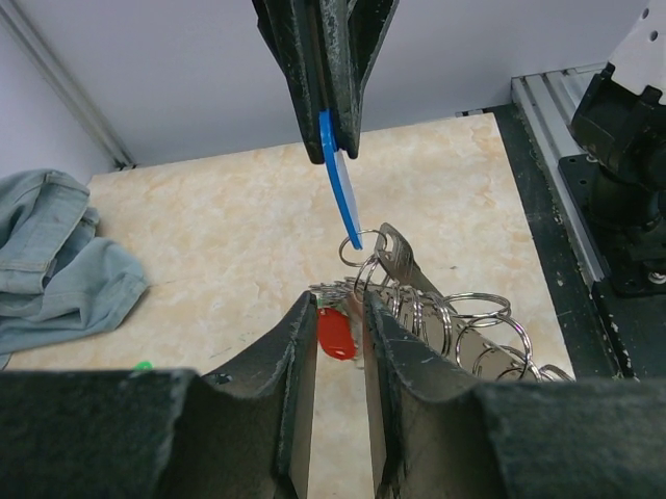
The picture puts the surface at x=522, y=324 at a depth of 37 centimetres.
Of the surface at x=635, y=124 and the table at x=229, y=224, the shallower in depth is the surface at x=635, y=124.
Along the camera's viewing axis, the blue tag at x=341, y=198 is 11 centimetres out.
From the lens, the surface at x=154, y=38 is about 63 centimetres away.
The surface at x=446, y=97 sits 66 centimetres from the camera.
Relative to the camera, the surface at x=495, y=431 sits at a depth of 3 centimetres.
